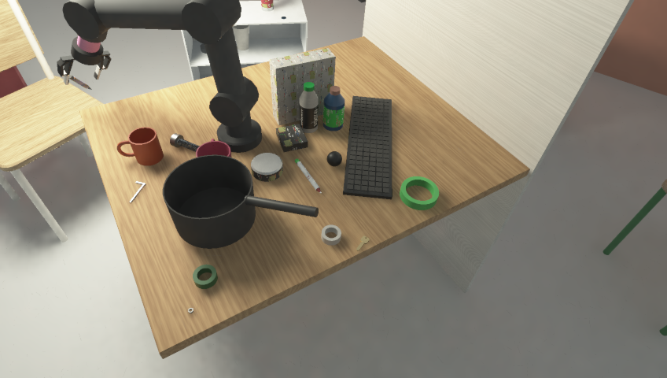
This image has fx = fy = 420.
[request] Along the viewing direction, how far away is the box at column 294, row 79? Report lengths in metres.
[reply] roughly 1.20 meters
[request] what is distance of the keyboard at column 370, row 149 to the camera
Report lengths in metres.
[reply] roughly 1.22 meters
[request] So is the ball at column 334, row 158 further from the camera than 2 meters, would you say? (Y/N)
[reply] N
